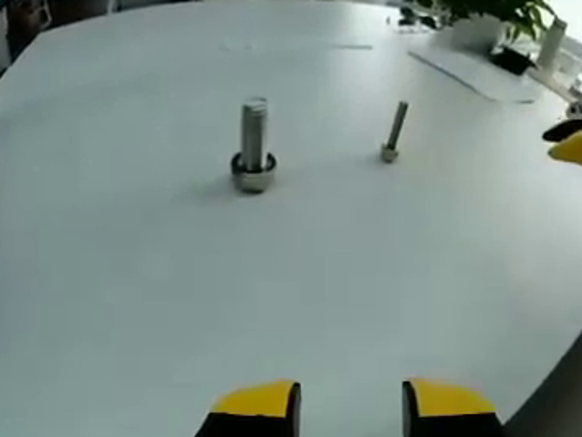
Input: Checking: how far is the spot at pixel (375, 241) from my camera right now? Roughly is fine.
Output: About 238 mm
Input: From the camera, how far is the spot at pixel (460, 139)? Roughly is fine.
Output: About 372 mm
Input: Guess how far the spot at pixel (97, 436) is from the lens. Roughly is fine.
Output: About 129 mm
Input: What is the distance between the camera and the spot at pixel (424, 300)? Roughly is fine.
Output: About 204 mm
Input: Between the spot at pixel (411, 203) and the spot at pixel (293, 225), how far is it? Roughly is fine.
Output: About 102 mm
